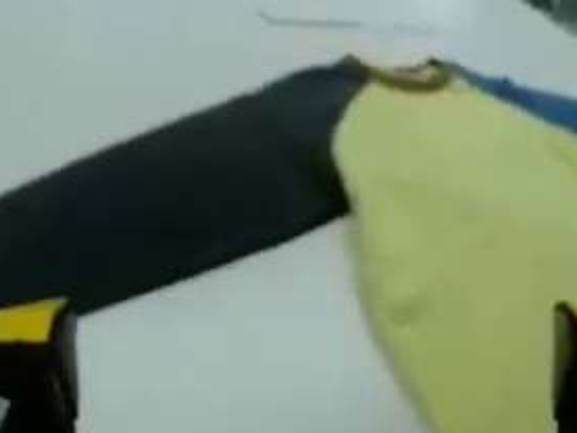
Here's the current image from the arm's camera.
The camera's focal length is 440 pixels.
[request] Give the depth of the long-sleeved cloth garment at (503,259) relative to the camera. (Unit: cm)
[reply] Somewhere near 28.3 centimeters.
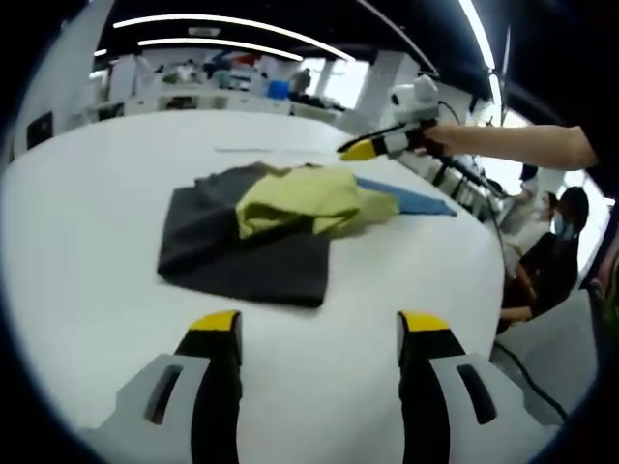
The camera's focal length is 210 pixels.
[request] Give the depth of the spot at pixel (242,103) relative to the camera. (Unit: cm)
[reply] Somewhere near 185.7 centimeters.
